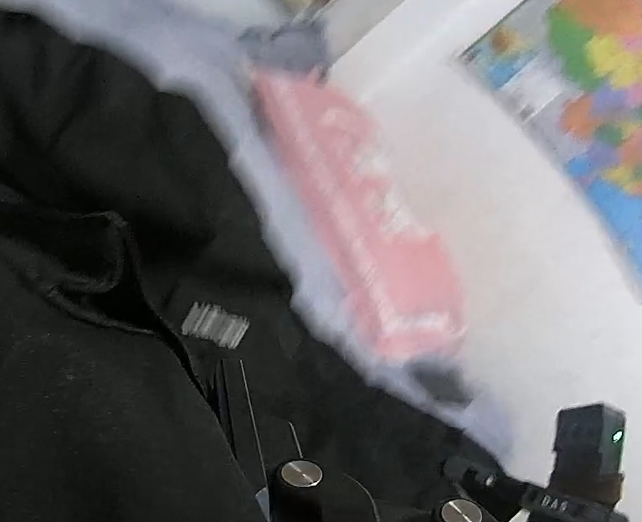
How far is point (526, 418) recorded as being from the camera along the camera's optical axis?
1.050 m

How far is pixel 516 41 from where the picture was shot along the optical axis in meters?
1.241

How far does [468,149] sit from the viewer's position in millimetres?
1265

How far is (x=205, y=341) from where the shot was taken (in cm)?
37.5

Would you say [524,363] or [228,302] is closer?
[228,302]

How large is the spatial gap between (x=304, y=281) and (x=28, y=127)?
0.470 m

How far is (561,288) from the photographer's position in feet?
3.573

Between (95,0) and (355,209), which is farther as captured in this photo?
(355,209)

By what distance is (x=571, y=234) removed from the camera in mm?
1103

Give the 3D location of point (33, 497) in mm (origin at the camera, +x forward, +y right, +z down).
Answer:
(72, -47, 42)

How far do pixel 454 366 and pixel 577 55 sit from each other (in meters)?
0.835

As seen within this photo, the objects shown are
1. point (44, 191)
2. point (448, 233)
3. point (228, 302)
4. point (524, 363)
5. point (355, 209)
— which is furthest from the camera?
point (448, 233)

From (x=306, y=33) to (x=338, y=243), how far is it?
647mm

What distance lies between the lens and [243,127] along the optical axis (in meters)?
0.961

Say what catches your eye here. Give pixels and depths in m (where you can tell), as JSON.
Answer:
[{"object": "large black jacket", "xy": [35, 267]}, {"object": "pink pillow", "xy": [362, 209], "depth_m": 0.957}]

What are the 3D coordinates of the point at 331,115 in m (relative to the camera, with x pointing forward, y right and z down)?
(1.104, 0.031, -0.314)

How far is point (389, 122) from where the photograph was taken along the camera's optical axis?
1381 millimetres

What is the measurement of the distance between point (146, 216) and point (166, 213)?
1.5cm
